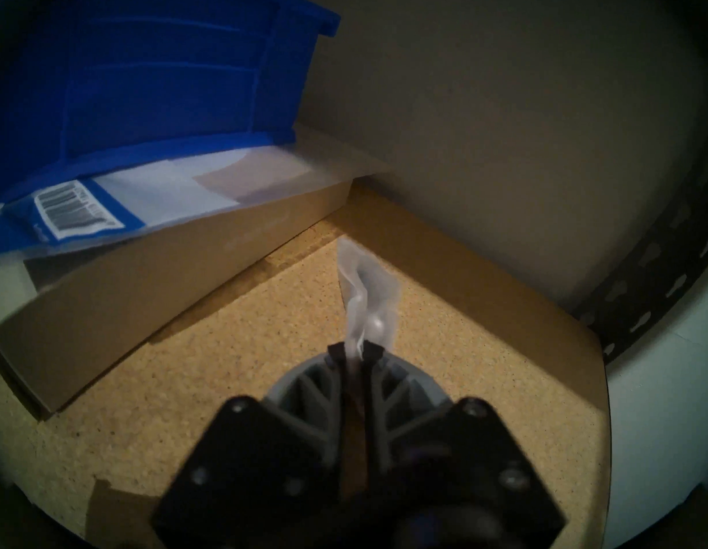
1. how far away is the flat tan box at x=170, y=268 from the camera in this shot
No need to be exact.
approx. 93 mm
2. the spot at x=463, y=50 further from lens than the spot at x=208, y=257
yes
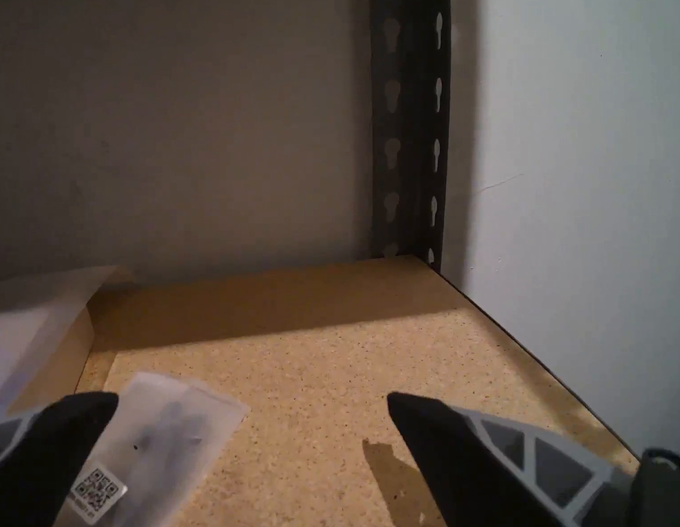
3. how far away is the spot at x=482, y=435 from the camera in this shot
No need to be exact.
approx. 85 mm
4. the spot at x=3, y=468 further from lens than the spot at x=147, y=349
no
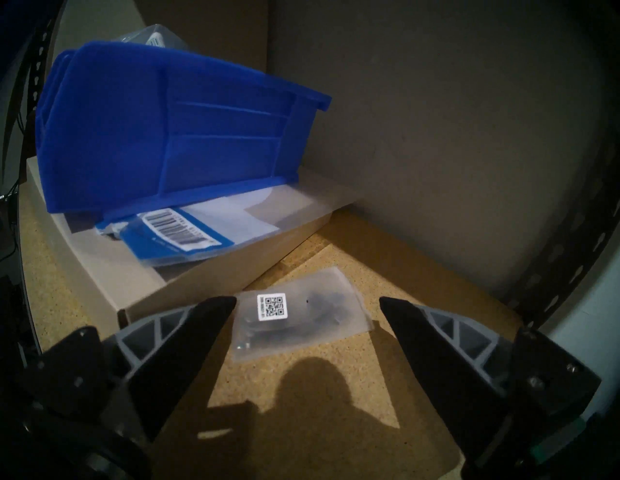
5. how far away is the flat tan box at x=200, y=277 from the camera in this shot
No need to be exact.
approx. 106 mm
6. the spot at x=324, y=338 further from lens than the blue-labelled packet at x=177, y=235
yes
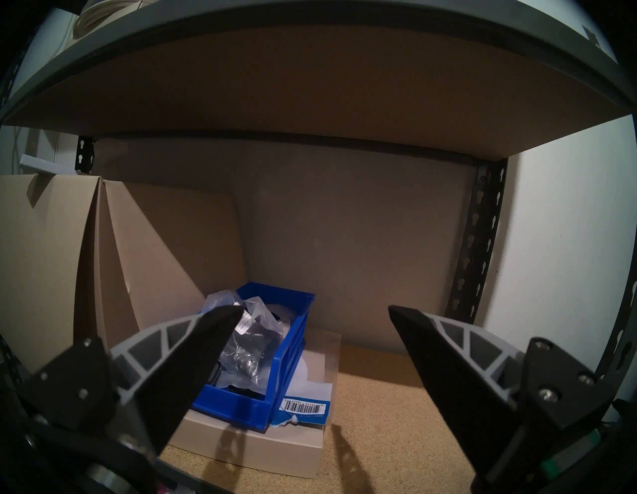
7. how far away is the barcode label at x=303, y=408 from the camera in this shot
No need to be exact.
approx. 229 mm
8. the bin at x=276, y=365 further from lens than the spot at x=327, y=254
no
